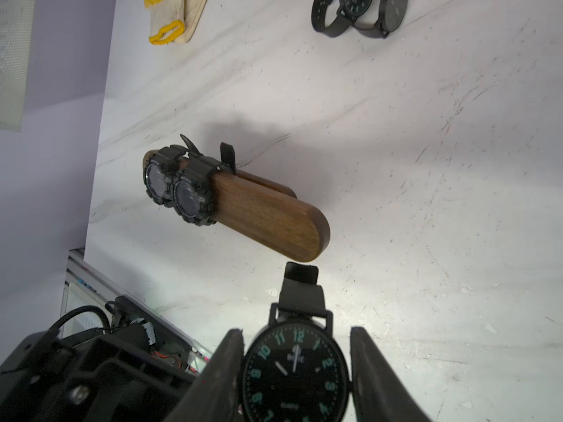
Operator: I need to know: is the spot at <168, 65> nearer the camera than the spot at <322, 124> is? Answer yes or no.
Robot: no
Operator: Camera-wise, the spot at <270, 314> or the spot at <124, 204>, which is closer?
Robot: spot at <270, 314>
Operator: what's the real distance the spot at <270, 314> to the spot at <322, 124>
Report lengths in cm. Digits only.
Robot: 23.7
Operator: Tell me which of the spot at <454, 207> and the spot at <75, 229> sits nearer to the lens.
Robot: spot at <454, 207>
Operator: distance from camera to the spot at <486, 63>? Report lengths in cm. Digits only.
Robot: 20.8
